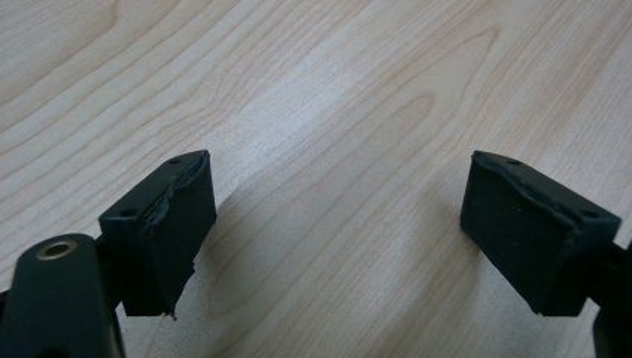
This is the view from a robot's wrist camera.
(1) What distance separates the spot at (362, 291) from the camera? Report lengths in mm. A rough figure will do. Leave out the unit.
Solution: 94
(2) Range to the spot at (401, 32)? Report lengths in mm. A rough figure will do. Leave out the unit.
Solution: 136
(3) hey which is further back, the spot at (151, 297) or the spot at (204, 300)
Solution: spot at (204, 300)
(4) Tell me the distance from the viewpoint to the spot at (207, 322). Report lengths in mm. A rough figure will do. Leave out the unit.
Solution: 90
(5) Estimate the true distance between the spot at (362, 291) and the spot at (204, 300). Report lengths in mm. A rough figure will do. Leave out the unit.
Solution: 46
(6) How much is the distance from the spot at (207, 322) to the spot at (151, 297)? Report lengths in mm. A rough figure will do. Leave out the unit.
Solution: 28
(7) Depth to the spot at (203, 127), please. Report lengths in mm. A rough figure will do. Leave out the unit.
Solution: 116
(8) Using depth, how far is the spot at (203, 127) from the spot at (36, 336)? Report lengths in mm. A rough figure will do. Leave out the unit.
Solution: 81
